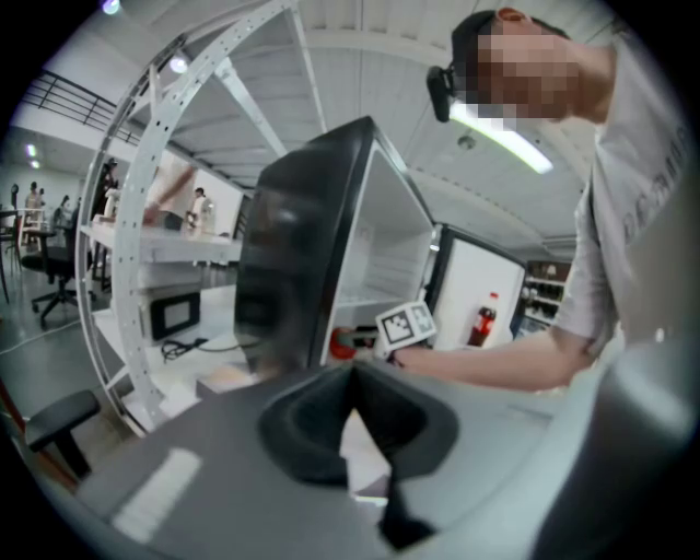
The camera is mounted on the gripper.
At what distance from the camera does point (352, 216) appear, in centimeters? Use a full sentence. By my estimate, point (352, 216) is 17.8 cm from the camera.
Camera distance of point (440, 314), in centimeters? Use a full sentence. By my estimate, point (440, 314) is 47.5 cm from the camera.
I'd like to know the distance between point (308, 336) and point (306, 330). In centimeters, please. Use a full sentence. A straight line from point (308, 336) to point (306, 330) would be 0.7 cm long.
Distance from camera: which is greater, point (211, 323) or point (308, 336)? Use a full sentence. Of point (211, 323) and point (308, 336), the camera is farther from point (211, 323).
